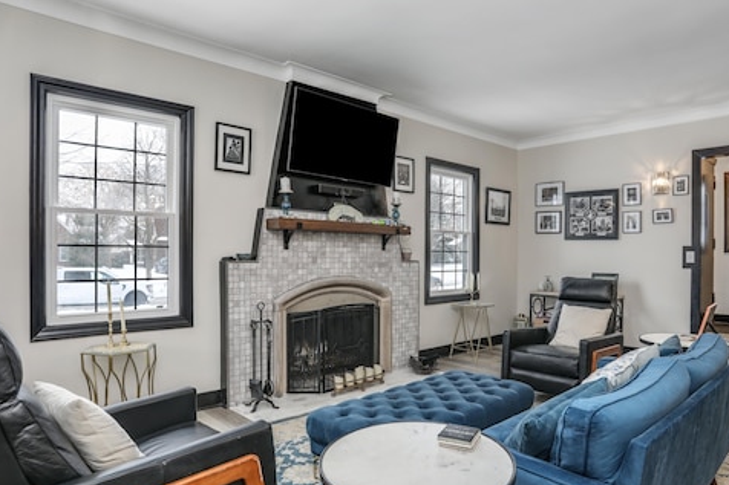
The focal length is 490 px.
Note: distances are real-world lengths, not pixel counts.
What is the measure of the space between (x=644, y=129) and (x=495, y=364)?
3.27 meters

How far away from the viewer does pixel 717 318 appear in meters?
6.90

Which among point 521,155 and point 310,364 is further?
point 521,155

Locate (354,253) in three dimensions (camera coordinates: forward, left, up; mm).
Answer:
(4822, 90, -113)

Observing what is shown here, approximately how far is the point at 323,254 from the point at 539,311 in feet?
10.8

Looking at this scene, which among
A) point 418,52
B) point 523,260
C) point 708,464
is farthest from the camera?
point 523,260

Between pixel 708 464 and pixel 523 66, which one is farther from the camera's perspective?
pixel 523 66

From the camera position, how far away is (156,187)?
384 cm

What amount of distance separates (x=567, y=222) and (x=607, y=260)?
0.71 meters

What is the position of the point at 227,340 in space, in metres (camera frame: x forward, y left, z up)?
(3.97, 1.10, -0.80)

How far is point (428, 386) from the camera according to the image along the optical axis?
121 inches

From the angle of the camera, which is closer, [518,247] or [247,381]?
[247,381]

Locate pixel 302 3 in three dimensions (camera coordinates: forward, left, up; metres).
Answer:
(3.28, 0.39, 1.54)

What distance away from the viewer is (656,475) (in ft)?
4.83

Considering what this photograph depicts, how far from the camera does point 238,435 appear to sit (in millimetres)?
1766

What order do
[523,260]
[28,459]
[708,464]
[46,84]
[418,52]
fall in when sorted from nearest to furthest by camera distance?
[28,459] < [708,464] < [46,84] < [418,52] < [523,260]

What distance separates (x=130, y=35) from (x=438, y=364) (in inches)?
161

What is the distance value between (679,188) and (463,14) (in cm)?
359

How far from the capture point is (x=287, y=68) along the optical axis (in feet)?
14.2

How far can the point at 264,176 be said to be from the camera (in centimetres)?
430

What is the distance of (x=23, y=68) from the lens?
3254 millimetres

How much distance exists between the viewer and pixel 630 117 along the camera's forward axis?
553 cm

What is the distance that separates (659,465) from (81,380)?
3.46 metres
